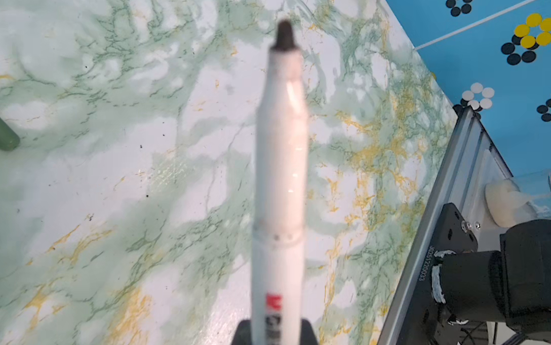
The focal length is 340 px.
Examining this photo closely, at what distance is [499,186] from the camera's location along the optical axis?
0.51 m

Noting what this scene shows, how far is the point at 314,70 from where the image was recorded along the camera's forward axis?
353mm

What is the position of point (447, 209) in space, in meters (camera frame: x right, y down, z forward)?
(0.214, 0.041, 0.431)

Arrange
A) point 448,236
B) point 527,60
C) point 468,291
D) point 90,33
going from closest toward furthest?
point 90,33 → point 468,291 → point 448,236 → point 527,60

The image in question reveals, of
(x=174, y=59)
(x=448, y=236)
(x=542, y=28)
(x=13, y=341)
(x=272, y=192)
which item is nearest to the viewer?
(x=272, y=192)

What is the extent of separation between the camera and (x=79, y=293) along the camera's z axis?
190mm

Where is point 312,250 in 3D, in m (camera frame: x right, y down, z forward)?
(0.032, 0.060, 0.296)

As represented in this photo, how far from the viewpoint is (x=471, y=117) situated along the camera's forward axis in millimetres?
562

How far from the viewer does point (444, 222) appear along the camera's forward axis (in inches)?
16.38

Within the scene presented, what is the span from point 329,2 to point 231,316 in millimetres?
338

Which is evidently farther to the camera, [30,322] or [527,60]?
[527,60]

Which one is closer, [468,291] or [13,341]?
[13,341]

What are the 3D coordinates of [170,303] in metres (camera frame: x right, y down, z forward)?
(-0.065, 0.075, 0.218)

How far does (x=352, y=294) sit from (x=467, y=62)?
1.384 feet

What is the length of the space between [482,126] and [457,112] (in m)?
0.06

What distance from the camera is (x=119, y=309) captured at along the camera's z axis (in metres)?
0.20

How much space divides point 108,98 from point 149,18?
0.07m

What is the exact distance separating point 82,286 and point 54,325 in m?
0.02

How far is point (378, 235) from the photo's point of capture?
351 millimetres

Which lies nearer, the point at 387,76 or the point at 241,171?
the point at 241,171

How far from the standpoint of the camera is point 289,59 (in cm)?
5.4

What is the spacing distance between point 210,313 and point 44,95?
0.538 feet

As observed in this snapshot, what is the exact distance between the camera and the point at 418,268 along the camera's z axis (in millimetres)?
377
